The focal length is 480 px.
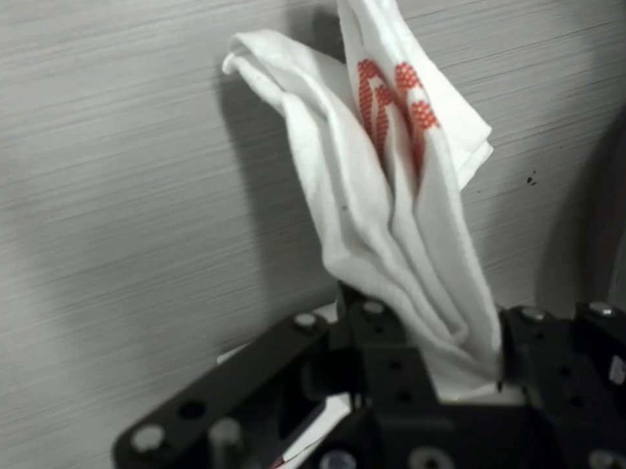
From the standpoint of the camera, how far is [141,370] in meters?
0.271

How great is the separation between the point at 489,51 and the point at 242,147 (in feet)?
0.468

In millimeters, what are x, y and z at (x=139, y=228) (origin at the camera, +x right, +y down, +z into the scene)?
(-88, -3, 242)

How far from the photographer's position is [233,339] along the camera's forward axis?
0.922 ft

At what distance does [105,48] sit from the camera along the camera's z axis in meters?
0.209

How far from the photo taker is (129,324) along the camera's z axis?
25.9 cm

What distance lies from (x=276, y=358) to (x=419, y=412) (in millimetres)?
36

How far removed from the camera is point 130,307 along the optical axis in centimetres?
25.6

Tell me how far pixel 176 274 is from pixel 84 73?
0.353ft

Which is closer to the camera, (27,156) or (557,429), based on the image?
(557,429)

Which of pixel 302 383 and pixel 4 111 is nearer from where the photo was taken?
pixel 302 383

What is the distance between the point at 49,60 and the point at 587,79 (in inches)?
11.25

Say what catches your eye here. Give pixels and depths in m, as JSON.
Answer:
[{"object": "red-striped white cloth towel", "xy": [353, 189], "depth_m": 0.142}, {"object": "bunched folds", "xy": [398, 260], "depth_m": 0.136}]

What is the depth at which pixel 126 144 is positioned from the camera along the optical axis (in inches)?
8.89

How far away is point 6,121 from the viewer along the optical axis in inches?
8.21

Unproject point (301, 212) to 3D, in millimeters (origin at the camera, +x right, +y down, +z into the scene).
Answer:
(-6, -12, 262)

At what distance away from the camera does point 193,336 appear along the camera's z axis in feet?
0.895

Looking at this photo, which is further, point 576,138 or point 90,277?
point 576,138
